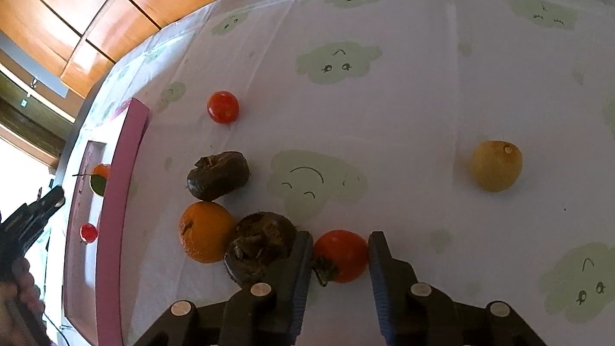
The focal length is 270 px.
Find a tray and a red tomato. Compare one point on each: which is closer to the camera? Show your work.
Tray: at (115, 212), depth ≈ 19.9 cm
Red tomato: at (341, 255), depth ≈ 12.0 cm
Compare the depths: 12.0 < 19.9
Answer: red tomato
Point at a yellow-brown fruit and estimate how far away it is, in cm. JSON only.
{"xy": [497, 166], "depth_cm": 11.0}
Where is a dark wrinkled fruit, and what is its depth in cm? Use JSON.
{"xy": [259, 245], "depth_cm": 12.7}
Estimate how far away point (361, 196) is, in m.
0.15
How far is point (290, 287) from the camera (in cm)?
8.0
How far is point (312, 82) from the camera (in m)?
0.19
